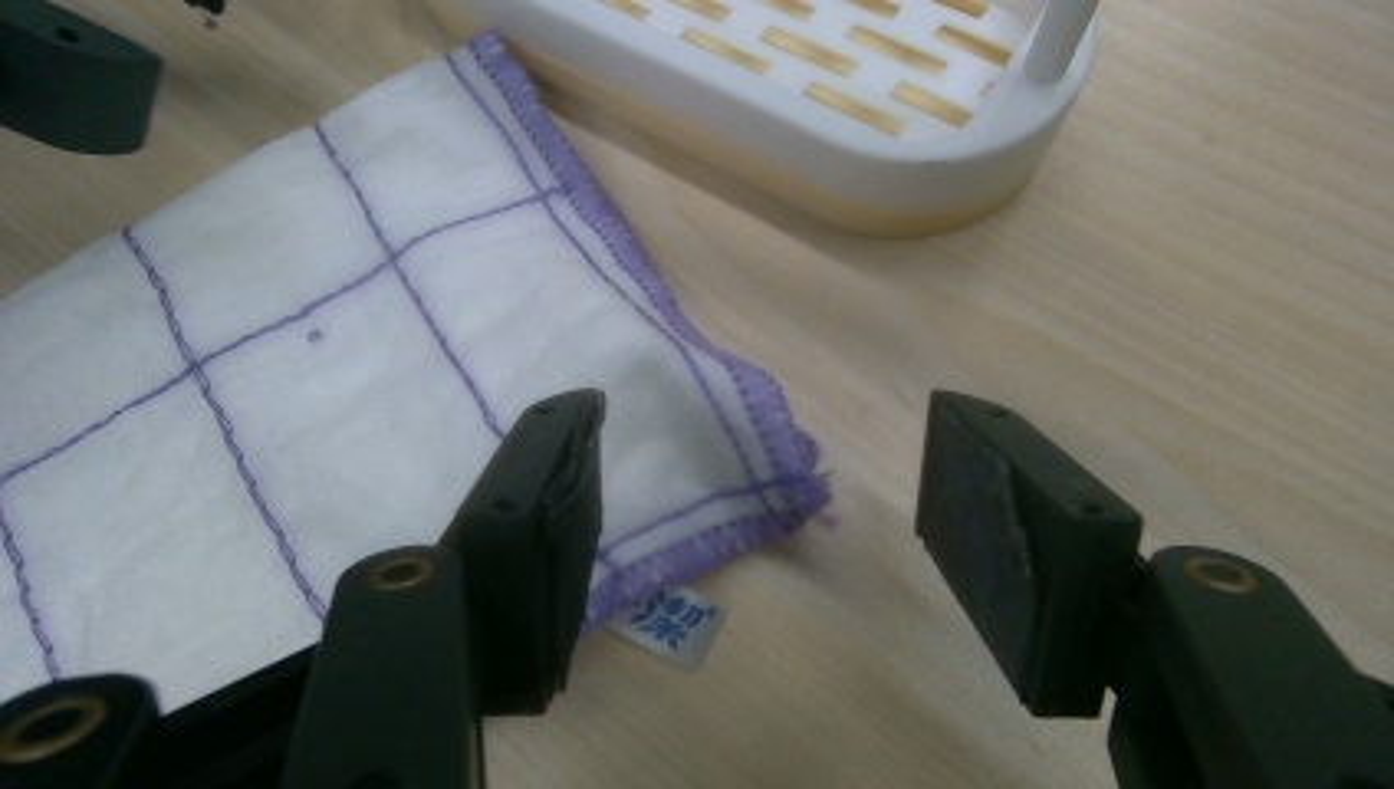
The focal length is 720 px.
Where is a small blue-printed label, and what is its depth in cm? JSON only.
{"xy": [669, 622], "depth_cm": 12.6}
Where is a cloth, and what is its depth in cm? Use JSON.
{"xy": [277, 359], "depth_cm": 15.1}
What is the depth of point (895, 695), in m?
0.120
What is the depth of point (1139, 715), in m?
0.064
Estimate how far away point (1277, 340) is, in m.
0.133
